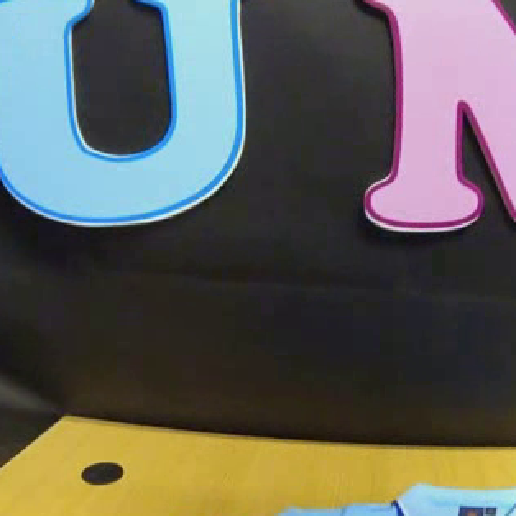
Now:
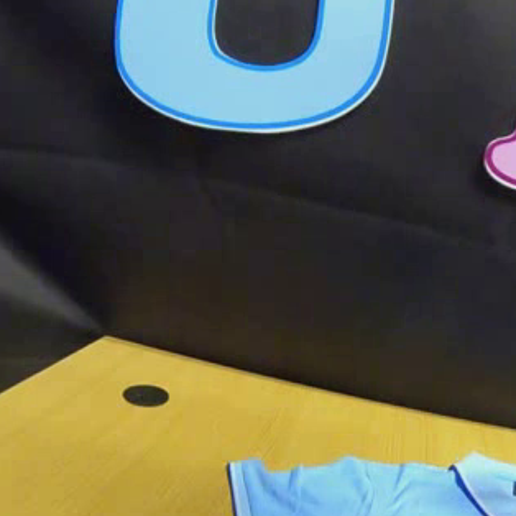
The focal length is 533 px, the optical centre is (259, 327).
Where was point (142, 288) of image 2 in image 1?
[85, 370]
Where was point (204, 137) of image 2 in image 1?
[95, 233]
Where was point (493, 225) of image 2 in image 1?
[392, 270]
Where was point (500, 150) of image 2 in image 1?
[379, 195]
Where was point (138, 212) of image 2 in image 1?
[58, 306]
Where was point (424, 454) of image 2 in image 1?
[369, 492]
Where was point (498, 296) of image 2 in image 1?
[411, 333]
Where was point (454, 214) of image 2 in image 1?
[349, 267]
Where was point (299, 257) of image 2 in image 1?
[211, 326]
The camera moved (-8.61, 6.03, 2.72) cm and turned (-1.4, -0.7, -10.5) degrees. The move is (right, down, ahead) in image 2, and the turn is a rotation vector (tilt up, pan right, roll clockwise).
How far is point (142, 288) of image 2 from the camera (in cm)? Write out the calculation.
Same point in image 1: (85, 370)
Lens distortion: too large to triangulate
Estimated depth ≈ 64.3 cm
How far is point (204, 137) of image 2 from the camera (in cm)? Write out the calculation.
Same point in image 1: (95, 233)
Lens distortion: too large to triangulate
Estimated depth ≈ 50.9 cm
